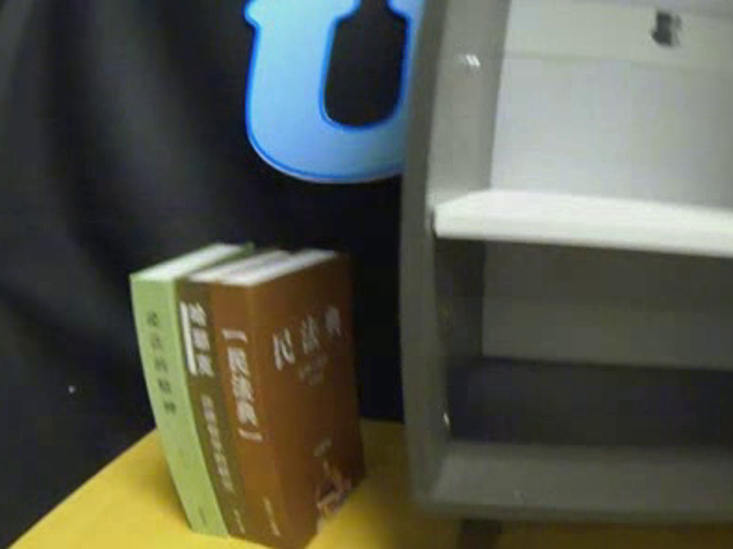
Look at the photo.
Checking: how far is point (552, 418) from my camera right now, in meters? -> 0.465 meters
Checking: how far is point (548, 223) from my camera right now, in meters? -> 0.329 meters
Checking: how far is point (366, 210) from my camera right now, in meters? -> 0.806 meters
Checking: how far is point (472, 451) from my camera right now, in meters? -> 0.421 meters
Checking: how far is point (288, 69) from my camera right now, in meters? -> 0.784 meters
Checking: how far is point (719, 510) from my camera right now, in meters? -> 0.300 meters
